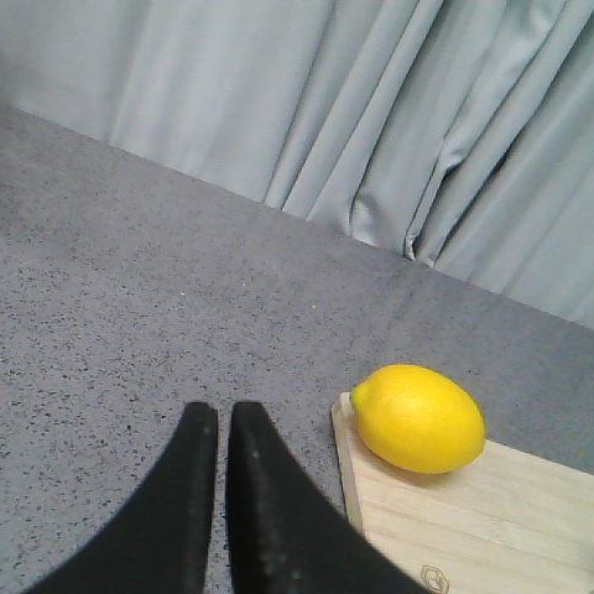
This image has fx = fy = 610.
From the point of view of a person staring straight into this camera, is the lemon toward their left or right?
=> left
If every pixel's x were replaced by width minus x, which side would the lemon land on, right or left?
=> left
